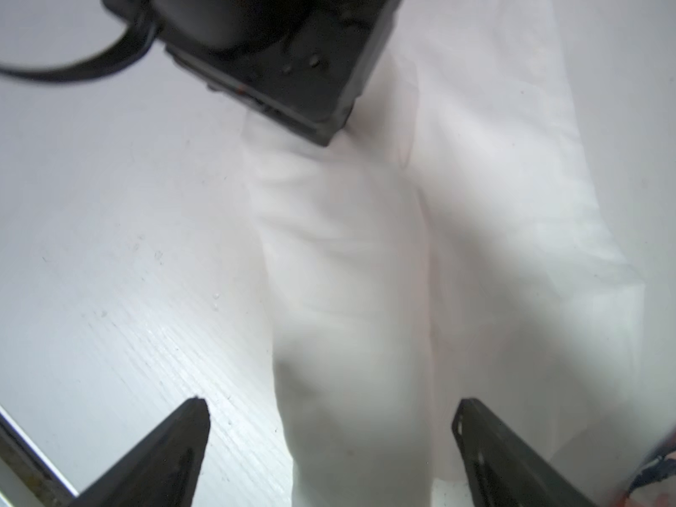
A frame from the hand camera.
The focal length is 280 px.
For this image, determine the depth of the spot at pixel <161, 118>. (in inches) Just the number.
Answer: 7.1
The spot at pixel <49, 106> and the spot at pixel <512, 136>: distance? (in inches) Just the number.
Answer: 12.6
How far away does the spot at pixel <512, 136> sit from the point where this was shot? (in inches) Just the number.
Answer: 8.9
